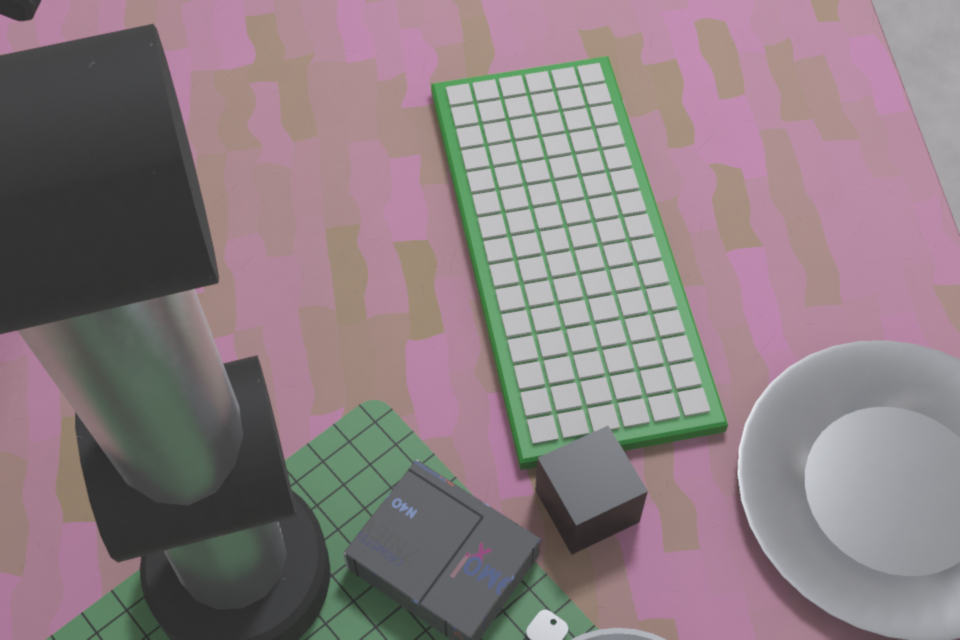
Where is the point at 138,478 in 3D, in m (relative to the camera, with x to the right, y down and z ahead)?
(-0.146, 0.068, 0.591)

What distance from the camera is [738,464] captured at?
32.60 inches

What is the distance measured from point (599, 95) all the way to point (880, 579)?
38.1 centimetres

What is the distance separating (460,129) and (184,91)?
0.674 ft

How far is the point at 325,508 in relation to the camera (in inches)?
32.64

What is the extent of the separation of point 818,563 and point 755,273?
20.7 centimetres

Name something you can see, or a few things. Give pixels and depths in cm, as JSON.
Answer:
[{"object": "cube", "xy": [590, 489], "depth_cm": 78.5}]

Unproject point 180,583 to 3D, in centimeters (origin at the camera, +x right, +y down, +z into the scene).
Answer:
(-16.7, 14.7, 76.9)

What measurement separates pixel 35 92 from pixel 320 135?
59.7cm

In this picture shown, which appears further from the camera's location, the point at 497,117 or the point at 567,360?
the point at 497,117

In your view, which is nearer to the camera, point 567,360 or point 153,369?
point 153,369

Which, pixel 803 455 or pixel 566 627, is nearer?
pixel 566 627

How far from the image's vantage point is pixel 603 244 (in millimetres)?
909

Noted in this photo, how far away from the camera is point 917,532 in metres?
0.817

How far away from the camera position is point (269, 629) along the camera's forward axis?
0.756m

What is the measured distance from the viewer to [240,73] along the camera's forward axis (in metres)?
1.001

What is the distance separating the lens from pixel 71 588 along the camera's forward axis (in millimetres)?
804

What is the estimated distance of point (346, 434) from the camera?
85.4cm
